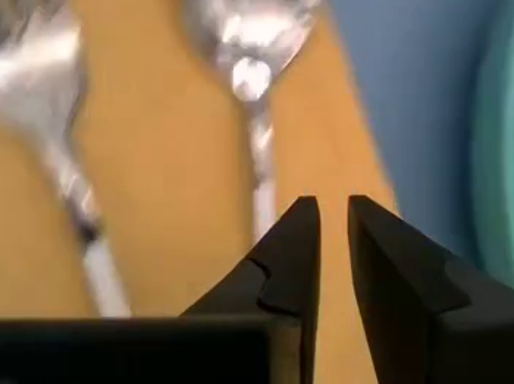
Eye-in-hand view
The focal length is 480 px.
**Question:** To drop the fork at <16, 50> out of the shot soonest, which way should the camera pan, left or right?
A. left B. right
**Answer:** B

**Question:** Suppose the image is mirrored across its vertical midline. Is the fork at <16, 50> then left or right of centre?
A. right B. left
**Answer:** A

